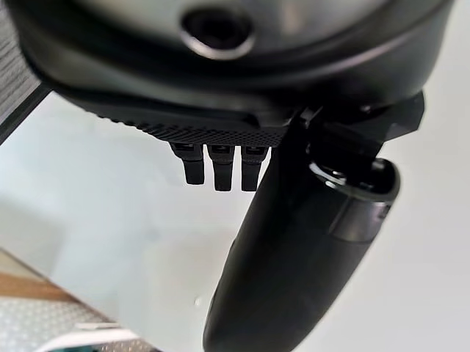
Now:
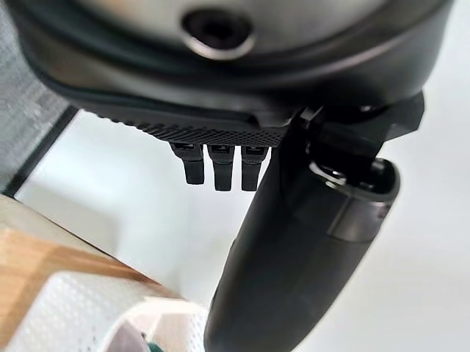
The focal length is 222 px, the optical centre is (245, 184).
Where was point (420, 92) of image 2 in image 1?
on the gripper
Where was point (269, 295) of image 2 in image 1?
on the gripper
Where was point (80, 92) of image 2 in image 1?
on the gripper
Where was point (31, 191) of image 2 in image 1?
out of view
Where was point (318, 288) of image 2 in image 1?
on the gripper
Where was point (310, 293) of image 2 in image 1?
on the gripper
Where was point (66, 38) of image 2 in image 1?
on the gripper
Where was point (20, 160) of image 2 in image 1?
out of view
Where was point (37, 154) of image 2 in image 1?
out of view
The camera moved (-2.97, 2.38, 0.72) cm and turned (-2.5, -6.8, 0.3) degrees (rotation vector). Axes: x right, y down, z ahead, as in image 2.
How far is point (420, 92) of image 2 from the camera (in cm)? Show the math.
In image 1: it moves with the camera, so can't triangulate
Depth by eye ≈ 6.3 cm
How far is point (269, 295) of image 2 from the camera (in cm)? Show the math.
In image 1: it moves with the camera, so can't triangulate
Depth by eye ≈ 7.1 cm
